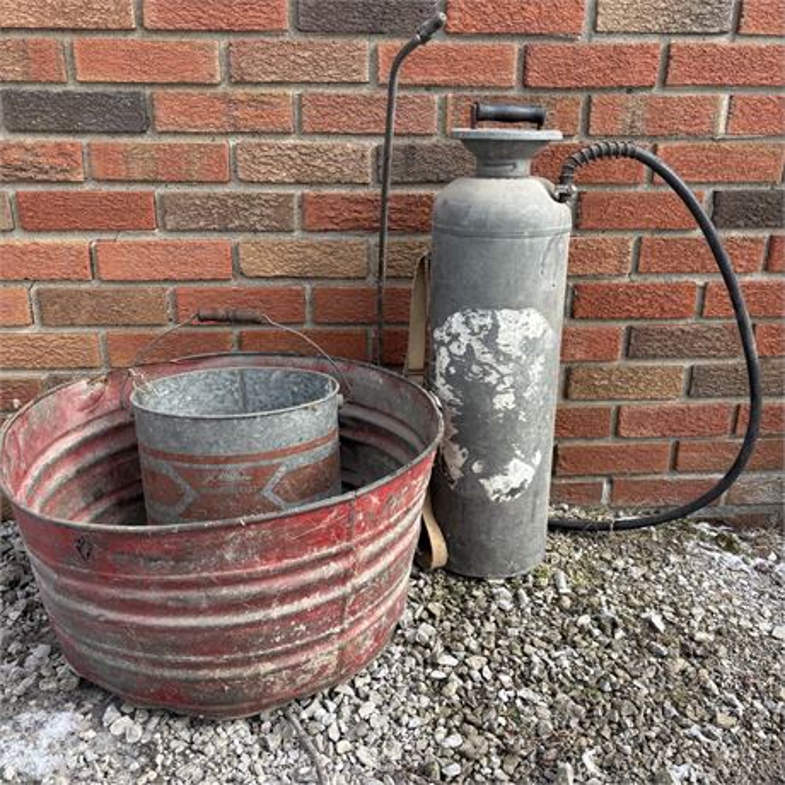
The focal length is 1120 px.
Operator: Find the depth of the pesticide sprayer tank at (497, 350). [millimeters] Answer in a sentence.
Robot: The distance between the lens and the pesticide sprayer tank at (497, 350) is 1422 millimeters.
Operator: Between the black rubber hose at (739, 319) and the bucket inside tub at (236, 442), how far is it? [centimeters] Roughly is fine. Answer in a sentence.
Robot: The 3D distance between the bucket inside tub at (236, 442) and the black rubber hose at (739, 319) comes to 69 centimeters.
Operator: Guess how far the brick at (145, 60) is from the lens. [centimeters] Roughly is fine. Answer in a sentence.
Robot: The range from the camera to the brick at (145, 60) is 145 centimeters.
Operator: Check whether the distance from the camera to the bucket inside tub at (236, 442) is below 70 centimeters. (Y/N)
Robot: N.
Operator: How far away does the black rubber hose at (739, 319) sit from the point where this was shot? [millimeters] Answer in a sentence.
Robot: The camera is separated from the black rubber hose at (739, 319) by 1499 millimeters.
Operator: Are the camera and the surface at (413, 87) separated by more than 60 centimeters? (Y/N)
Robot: Y.
